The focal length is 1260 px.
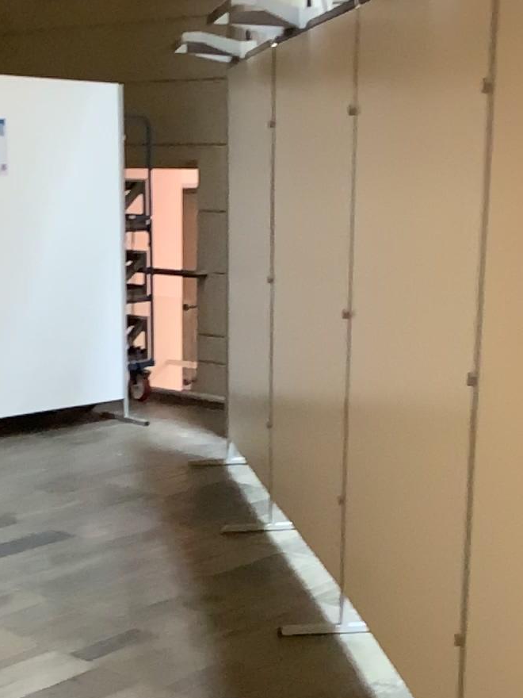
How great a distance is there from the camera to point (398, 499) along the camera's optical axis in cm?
336

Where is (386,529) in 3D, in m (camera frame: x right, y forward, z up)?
(0.35, 3.48, -0.50)

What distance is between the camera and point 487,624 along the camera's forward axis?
267 cm

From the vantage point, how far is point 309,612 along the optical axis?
428cm

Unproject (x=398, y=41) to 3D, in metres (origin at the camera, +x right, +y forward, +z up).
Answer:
(0.35, 3.35, 0.78)

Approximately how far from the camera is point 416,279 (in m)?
3.19

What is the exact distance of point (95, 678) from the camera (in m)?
3.68

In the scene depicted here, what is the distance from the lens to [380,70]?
3547mm

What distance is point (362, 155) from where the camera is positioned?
3734 millimetres

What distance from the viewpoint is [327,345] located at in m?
4.22

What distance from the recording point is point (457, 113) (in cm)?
287
